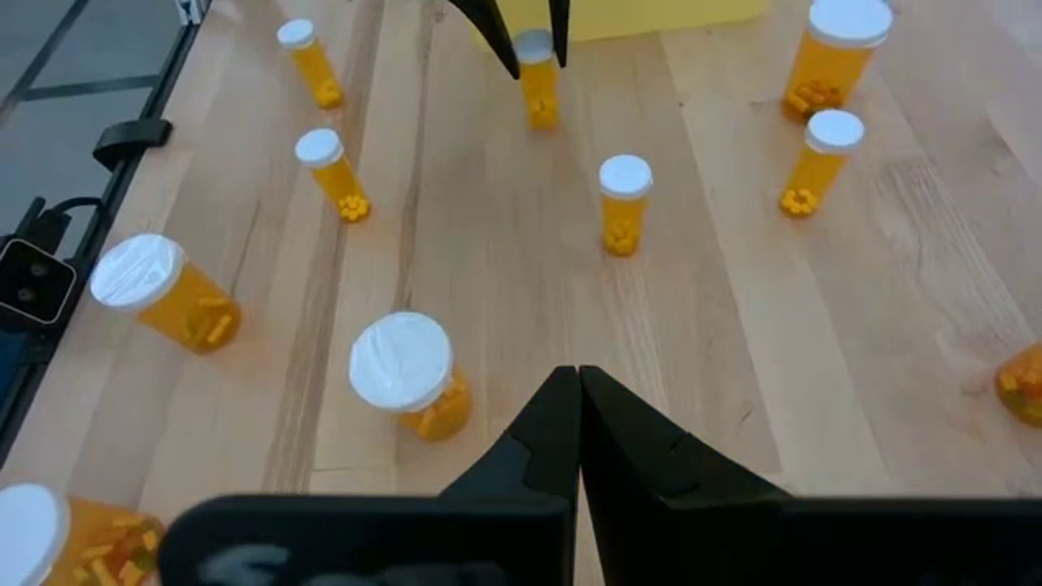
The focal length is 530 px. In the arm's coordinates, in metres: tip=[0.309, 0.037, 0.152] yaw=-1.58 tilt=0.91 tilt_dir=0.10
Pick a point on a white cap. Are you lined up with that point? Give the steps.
White cap: pixel (135, 275)
Where the gripper would land, going straight down: (597, 511)
Gap right in the image ≈ -0.226 m
Gap up in the image ≈ 0.105 m
Image right, in the arm's axes = (cos(yaw), sin(yaw)) = (cos(-1.58), sin(-1.58)) = (-0.009, -1.000)
Image up, in the arm's axes = (-sin(yaw), cos(yaw)) = (1.000, -0.009)
Move = gap right × image right + gap up × image up = -0.226 × (-0.009, -1.000) + 0.105 × (1.000, -0.009) = (0.107, 0.225) m
Goal = tip + move = (0.309, 0.037) + (0.107, 0.225) = (0.416, 0.262) m
Distance to move = √(0.107² + 0.225²) = 0.249 m
Lined up (within 0.02 m)? 0.249 ≥ 0.02, so no
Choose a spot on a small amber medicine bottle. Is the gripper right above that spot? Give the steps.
Small amber medicine bottle: pixel (852, 31)
Where the gripper would land, going straight down: (597, 511)
Gap right in the image ≈ 0.163 m
Gap up in the image ≈ 0.240 m
Image right, in the arm's axes = (cos(yaw), sin(yaw)) = (cos(-1.58), sin(-1.58)) = (-0.009, -1.000)
Image up, in the arm's axes = (-sin(yaw), cos(yaw)) = (1.000, -0.009)
Move = gap right × image right + gap up × image up = 0.163 × (-0.009, -1.000) + 0.240 × (1.000, -0.009) = (0.239, -0.165) m
Goal = tip + move = (0.309, 0.037) + (0.239, -0.165) = (0.548, -0.128) m
Distance to move = √(0.239² + (-0.165)²) = 0.290 m
Lined up (within 0.02 m)? 0.290 ≥ 0.02, so no
